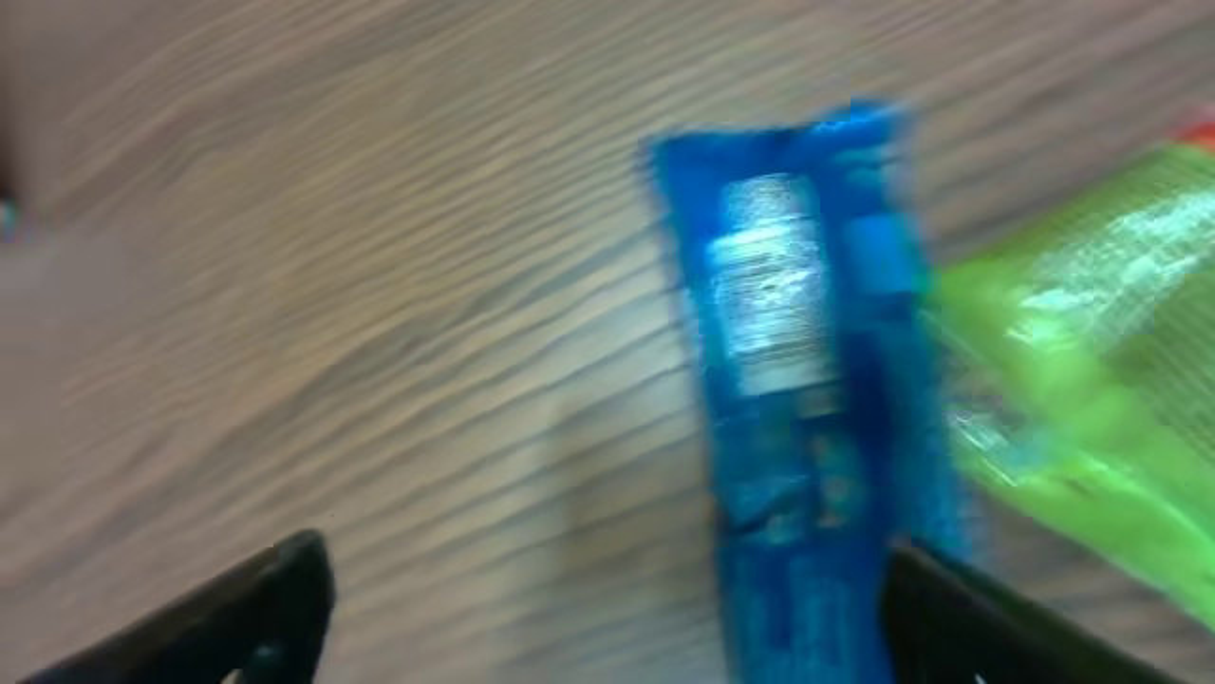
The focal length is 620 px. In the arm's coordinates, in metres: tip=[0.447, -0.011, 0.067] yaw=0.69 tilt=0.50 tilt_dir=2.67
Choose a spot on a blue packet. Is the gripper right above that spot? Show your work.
Blue packet: at (803, 272)
Going straight down, the gripper lands at: (661, 476)
Gap right in the image ≈ 0.035 m
Gap up in the image ≈ 0.050 m
Image right, in the arm's axes = (cos(yaw), sin(yaw)) = (cos(0.69), sin(0.69)) = (0.771, 0.637)
Image up, in the arm's axes = (-sin(yaw), cos(yaw)) = (-0.637, 0.771)
Move = gap right × image right + gap up × image up = 0.035 × (0.771, 0.637) + 0.050 × (-0.637, 0.771) = (-0.005, 0.061) m
Target = tip + move = (0.447, -0.011) + (-0.005, 0.061) = (0.442, 0.050) m
Distance to move = √((-0.005)² + 0.061²) = 0.061 m
Lined up (within 0.02 m)? 0.061 ≥ 0.02, so no
